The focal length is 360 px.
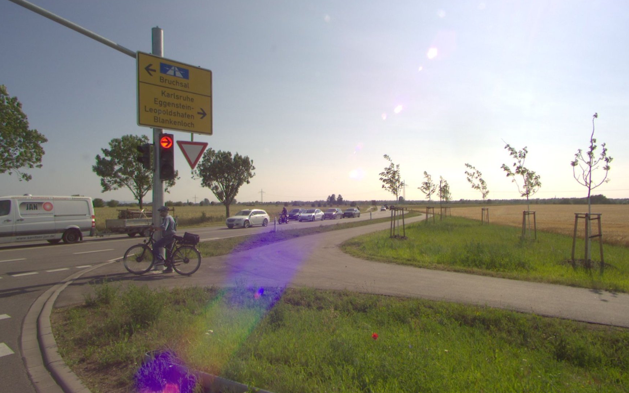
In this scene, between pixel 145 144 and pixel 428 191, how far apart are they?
1127 inches

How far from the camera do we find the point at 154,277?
27.2ft

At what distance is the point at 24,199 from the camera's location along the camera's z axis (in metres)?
15.7

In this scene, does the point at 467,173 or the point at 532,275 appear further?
the point at 467,173

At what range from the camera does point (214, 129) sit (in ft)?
33.5

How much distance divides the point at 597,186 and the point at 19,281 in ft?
55.7

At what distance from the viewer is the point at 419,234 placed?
23.8m

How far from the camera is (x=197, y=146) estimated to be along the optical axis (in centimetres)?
972

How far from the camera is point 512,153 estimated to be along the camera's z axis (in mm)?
22447

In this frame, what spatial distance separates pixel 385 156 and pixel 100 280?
56.6 feet

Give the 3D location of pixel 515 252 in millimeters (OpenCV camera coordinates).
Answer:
(7795, 2103, 14018)

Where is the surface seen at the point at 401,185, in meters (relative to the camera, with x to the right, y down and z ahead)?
(5.15, -0.62, 21.27)

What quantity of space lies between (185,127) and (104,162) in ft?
102

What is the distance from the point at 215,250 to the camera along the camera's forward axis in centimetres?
1351

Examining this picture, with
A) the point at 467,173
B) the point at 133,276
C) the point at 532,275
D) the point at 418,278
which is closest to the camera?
the point at 133,276

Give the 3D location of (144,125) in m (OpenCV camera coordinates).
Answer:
(-4.20, -1.70, 8.78)

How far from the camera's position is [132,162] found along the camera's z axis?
130 feet

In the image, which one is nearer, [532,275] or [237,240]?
[532,275]

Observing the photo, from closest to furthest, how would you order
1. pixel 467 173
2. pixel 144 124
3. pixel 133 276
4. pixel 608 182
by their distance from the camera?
pixel 133 276 < pixel 144 124 < pixel 608 182 < pixel 467 173

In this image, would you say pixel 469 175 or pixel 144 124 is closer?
pixel 144 124

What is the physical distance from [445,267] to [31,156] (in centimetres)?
2958

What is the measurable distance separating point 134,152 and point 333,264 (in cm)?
3340

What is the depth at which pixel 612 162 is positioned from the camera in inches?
482
